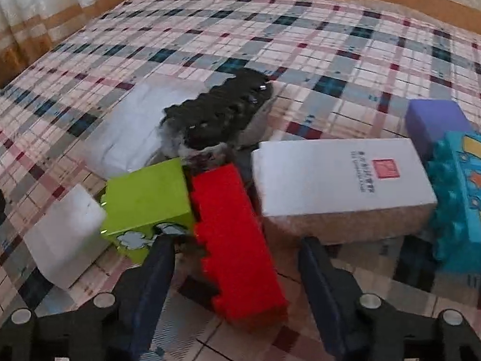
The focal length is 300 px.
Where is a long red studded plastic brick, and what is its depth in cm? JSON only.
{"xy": [237, 262], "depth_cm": 9.7}
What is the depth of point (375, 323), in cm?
6.1
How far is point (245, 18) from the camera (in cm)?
30.4
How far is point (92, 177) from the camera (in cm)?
17.8
